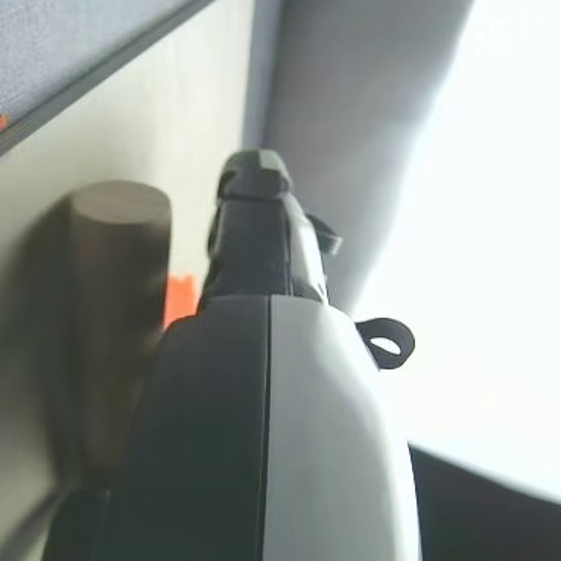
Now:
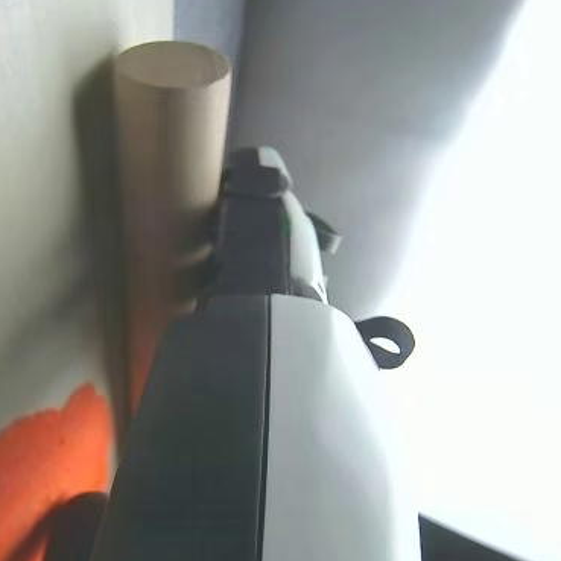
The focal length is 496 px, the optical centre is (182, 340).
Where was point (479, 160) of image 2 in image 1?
[447, 134]
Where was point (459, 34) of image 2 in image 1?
[425, 44]
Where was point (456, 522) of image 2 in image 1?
[456, 457]
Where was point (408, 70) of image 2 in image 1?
[392, 71]
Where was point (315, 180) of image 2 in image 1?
[329, 154]
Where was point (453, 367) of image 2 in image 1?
[442, 306]
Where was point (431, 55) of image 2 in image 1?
[407, 60]
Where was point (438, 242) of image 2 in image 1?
[422, 200]
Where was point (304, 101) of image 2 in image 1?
[320, 95]
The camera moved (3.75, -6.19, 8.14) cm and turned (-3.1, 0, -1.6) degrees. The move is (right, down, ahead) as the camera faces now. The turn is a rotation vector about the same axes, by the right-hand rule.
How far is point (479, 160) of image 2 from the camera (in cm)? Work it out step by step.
Match in image 1: (447, 134)
Lens distortion: too large to triangulate
Depth ≈ 22.5 cm
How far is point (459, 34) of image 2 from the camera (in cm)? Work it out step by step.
Match in image 1: (425, 44)
Lens distortion: too large to triangulate
Depth ≈ 18.5 cm
